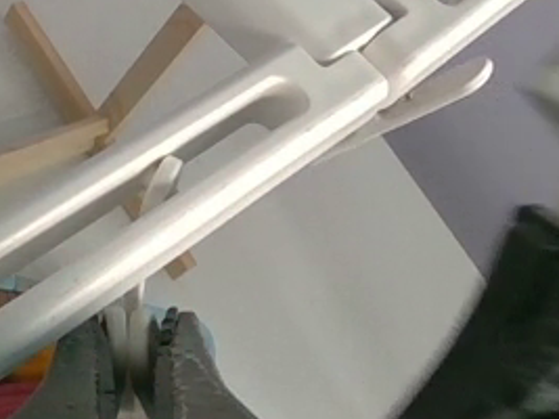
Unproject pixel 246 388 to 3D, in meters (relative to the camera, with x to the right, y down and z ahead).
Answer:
(-0.029, 0.143, 0.720)

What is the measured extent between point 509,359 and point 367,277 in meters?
0.589

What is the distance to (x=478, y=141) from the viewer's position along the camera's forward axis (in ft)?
3.238

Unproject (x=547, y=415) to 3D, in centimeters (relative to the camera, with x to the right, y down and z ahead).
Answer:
(7.8, 6.1, 27.9)

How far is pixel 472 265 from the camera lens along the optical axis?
96.8 cm

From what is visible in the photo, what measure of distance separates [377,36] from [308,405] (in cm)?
61.9

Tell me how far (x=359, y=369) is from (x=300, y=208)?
0.161m

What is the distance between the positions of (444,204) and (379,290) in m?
0.198

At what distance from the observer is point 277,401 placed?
73.2 cm

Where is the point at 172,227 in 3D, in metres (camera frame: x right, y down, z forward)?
(-0.016, 0.003, 0.129)

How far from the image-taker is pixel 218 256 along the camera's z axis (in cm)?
77.7

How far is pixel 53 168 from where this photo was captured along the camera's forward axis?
28.31 inches

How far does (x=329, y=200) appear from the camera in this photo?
89.6 centimetres

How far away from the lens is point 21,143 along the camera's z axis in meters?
0.678

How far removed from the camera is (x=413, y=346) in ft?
2.805

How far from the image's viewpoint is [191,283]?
0.745 metres
